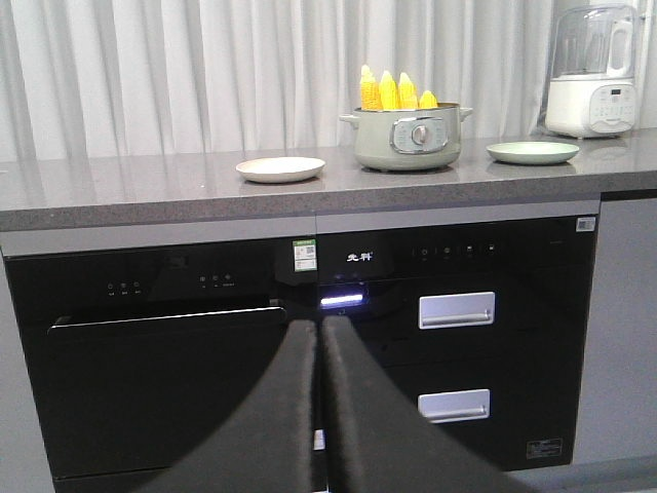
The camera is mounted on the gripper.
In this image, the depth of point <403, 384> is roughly 44.2 inches.
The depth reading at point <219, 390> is 42.1 inches.
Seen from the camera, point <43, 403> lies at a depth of 40.4 inches.
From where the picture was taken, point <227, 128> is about 60.7 inches away.
